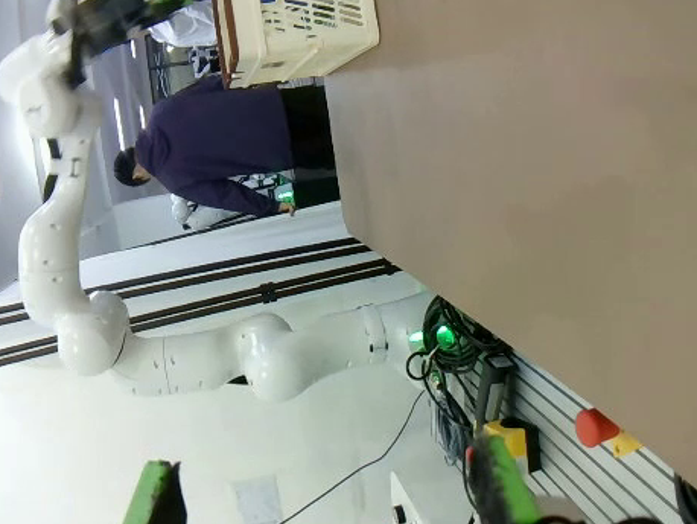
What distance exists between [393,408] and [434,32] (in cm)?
186.1

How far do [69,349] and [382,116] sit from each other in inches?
26.23

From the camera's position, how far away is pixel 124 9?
73.8 centimetres

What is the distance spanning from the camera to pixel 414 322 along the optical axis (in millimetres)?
1016

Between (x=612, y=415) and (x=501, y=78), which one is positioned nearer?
(x=612, y=415)

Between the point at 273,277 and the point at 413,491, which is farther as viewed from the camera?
the point at 273,277

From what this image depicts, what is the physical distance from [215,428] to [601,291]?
1.88 m

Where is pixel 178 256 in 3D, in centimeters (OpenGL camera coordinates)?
(-61.2, 2.5, -192.1)

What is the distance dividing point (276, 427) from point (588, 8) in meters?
2.00

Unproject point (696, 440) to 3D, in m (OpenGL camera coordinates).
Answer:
(0.222, -0.108, -0.285)

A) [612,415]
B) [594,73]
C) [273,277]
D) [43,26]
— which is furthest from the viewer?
[43,26]

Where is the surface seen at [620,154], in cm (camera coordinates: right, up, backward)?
(18.0, 7.4, -33.1)

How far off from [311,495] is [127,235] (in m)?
4.16

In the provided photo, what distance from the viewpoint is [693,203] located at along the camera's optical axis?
0.27 metres

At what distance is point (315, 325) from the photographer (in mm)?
1018

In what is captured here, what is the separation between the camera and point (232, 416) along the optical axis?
2.01 metres

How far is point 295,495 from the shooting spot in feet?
7.29

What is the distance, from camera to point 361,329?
3.323 feet

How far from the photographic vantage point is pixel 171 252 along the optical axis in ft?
6.61

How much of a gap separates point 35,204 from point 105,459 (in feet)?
7.58

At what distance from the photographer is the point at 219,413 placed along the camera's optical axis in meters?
1.99

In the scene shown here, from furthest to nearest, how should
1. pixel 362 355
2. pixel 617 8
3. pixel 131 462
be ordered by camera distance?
pixel 131 462 → pixel 362 355 → pixel 617 8

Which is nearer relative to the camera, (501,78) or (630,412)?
(630,412)
